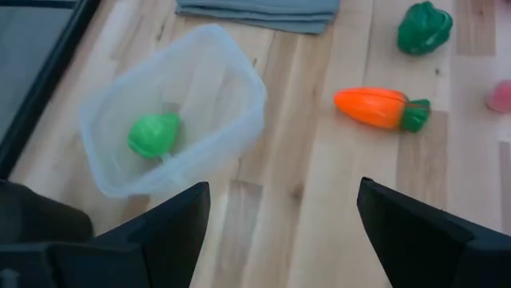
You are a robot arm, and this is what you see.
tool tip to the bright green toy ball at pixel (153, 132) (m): 0.214
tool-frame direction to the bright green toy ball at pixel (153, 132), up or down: down
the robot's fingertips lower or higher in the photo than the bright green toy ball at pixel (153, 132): lower
